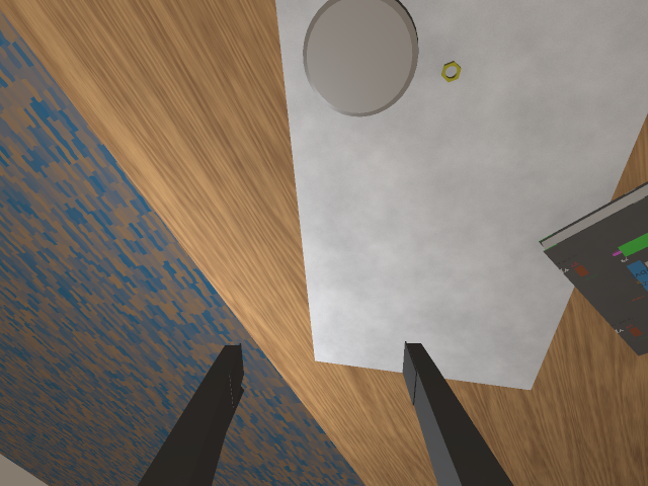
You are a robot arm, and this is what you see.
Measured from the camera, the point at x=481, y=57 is 28.6 cm away.
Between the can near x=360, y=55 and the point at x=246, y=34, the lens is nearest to the can near x=360, y=55.
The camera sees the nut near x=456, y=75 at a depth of 29.1 cm.
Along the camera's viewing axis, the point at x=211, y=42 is 32.0 cm out.
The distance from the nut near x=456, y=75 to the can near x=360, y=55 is 7.9 cm.
